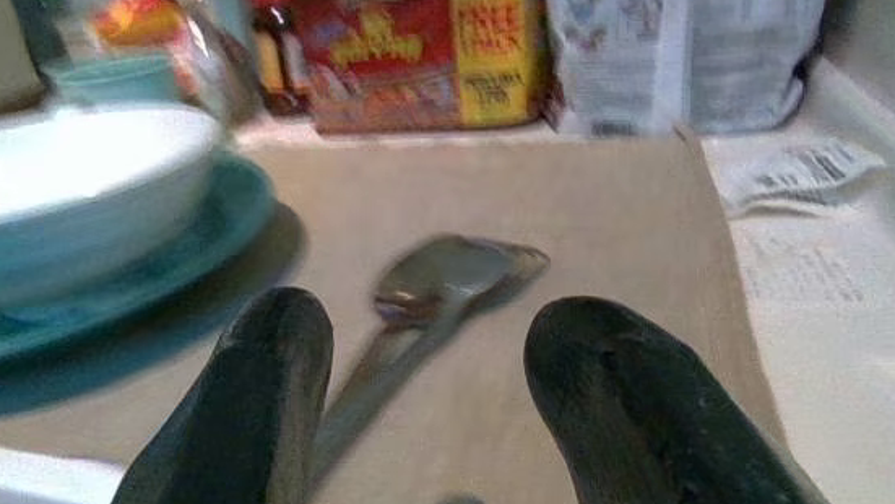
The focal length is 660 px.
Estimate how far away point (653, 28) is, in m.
0.385
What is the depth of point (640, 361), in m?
0.076
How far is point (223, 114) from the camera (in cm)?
53.3
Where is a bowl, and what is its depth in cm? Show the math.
Location: (127, 78)
Edges: (51, 80), (174, 77)
Size in the image = √((174 - 51)² + (80 - 77)²) = 123 px
Actual size ≈ 7.7 cm
Distance from the camera = focal length × actual size / size in the image = 660 × 7.7 / 123 = 41.3 cm
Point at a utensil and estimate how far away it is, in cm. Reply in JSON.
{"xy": [452, 277], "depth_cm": 25.9}
